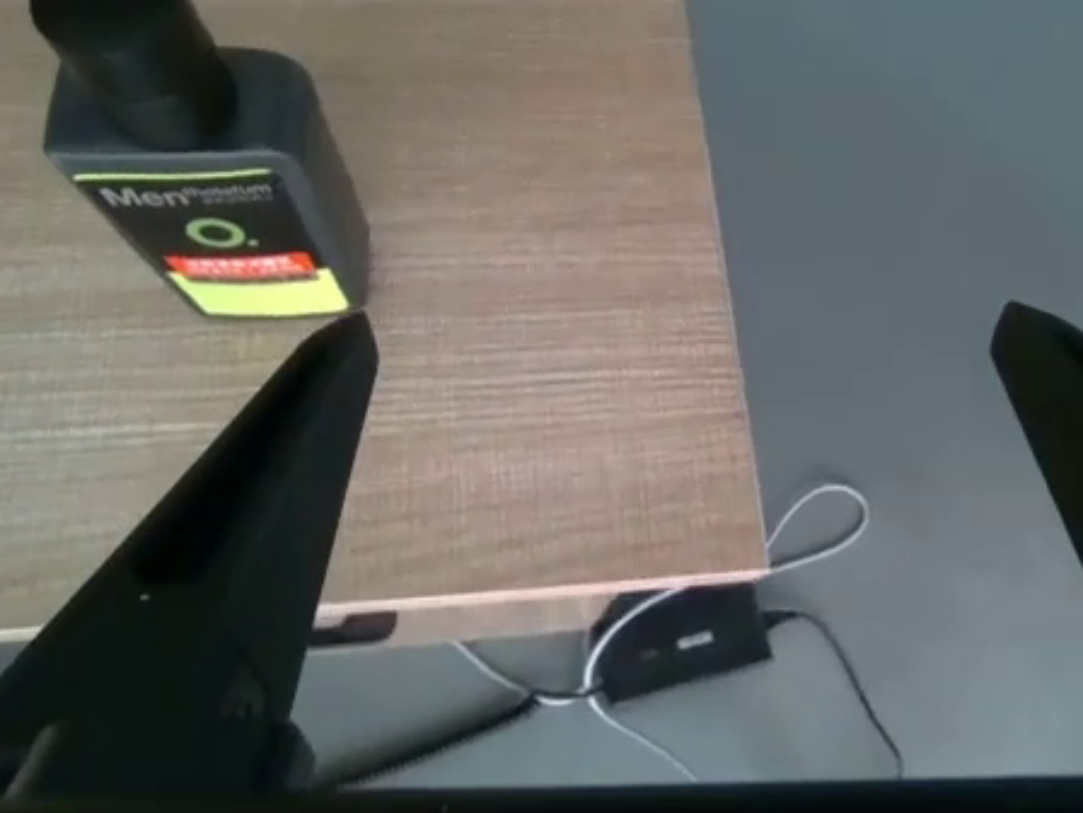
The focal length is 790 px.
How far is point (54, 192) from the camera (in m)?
0.309
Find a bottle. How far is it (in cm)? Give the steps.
Pixel: (189, 136)
Edges: (93, 201), (253, 50)
Size in the image = √((253 − 93)² + (201 − 50)²) = 220 px
Physical size ≈ 6.4 cm
Depth = focal length × physical size / size in the image = 790 × 6.4 / 220 = 23.0 cm
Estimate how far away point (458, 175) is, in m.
0.339
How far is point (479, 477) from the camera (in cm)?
29.5
